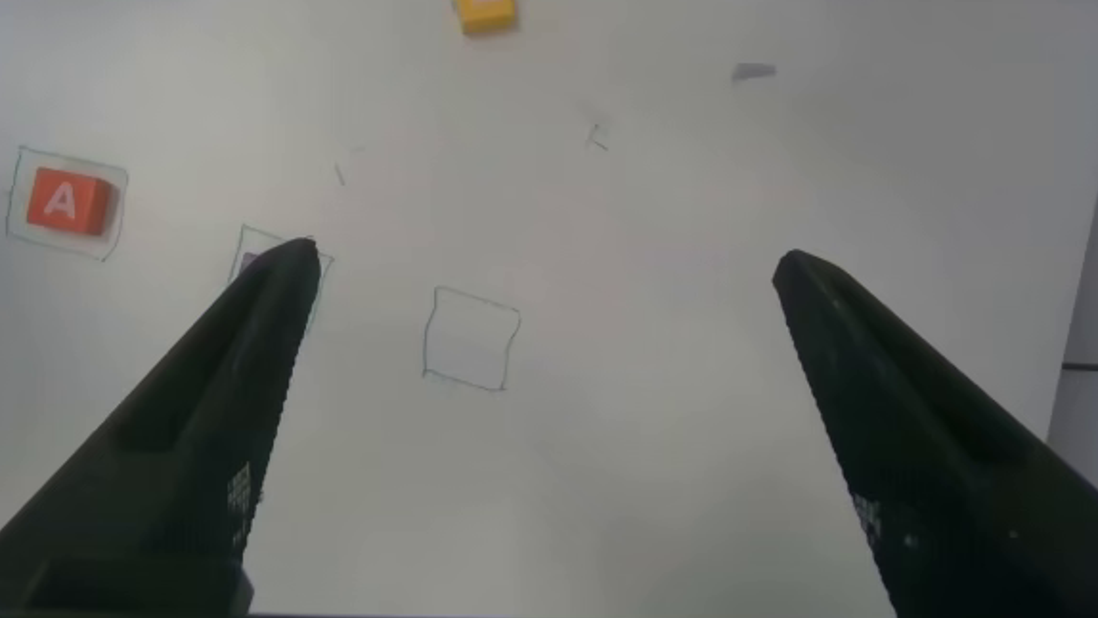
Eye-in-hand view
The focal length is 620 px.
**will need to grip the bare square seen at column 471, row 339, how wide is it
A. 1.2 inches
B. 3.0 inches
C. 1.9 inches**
C

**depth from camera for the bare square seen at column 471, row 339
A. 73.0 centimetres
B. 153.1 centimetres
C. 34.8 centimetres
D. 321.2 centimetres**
C

